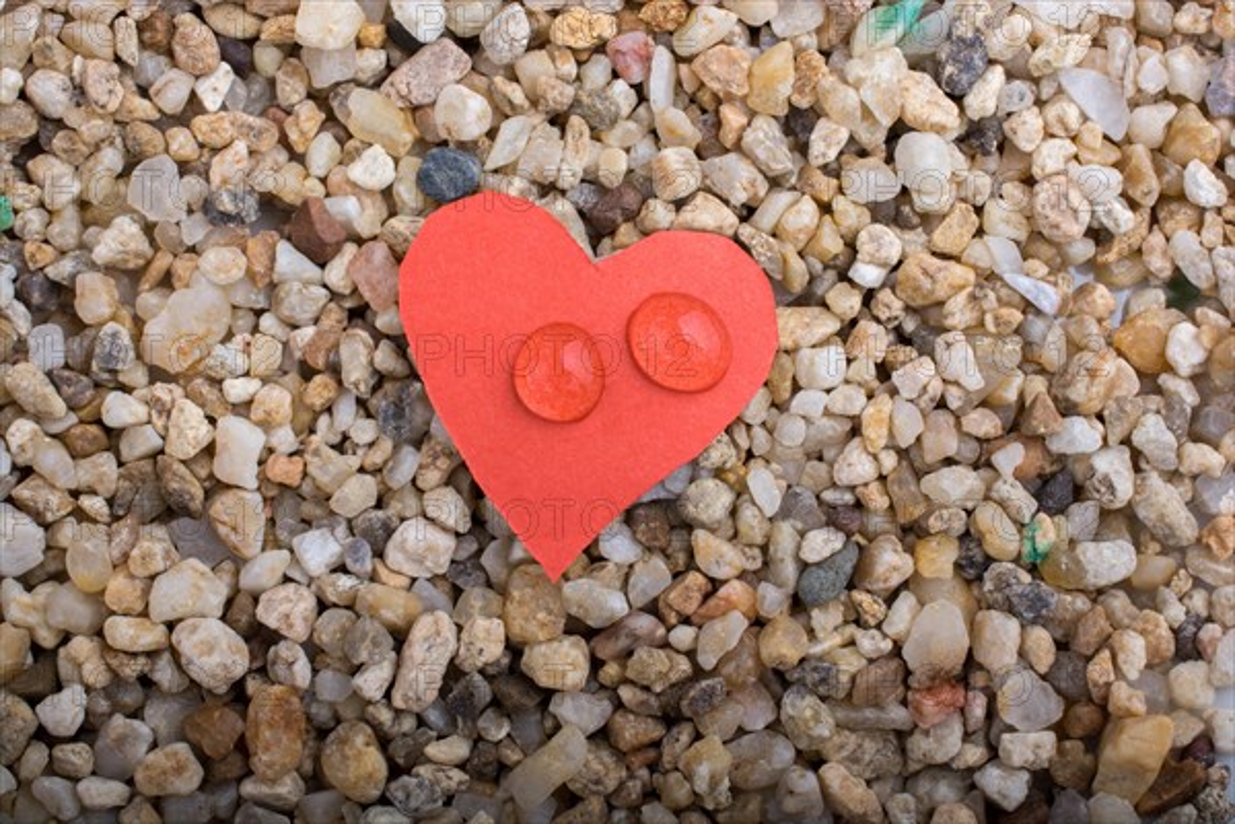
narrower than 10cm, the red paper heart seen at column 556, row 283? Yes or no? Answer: yes
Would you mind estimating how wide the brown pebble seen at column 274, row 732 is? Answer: The estimated width of the brown pebble seen at column 274, row 732 is 0.7cm.
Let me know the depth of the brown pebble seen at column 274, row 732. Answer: The distance between the lens and the brown pebble seen at column 274, row 732 is 26.6cm.
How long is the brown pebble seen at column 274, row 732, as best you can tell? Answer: Tip to tip, the brown pebble seen at column 274, row 732 measures about 1.2cm.
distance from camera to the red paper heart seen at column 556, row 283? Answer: Relative to the camera, the red paper heart seen at column 556, row 283 sits at a depth of 26.7cm.
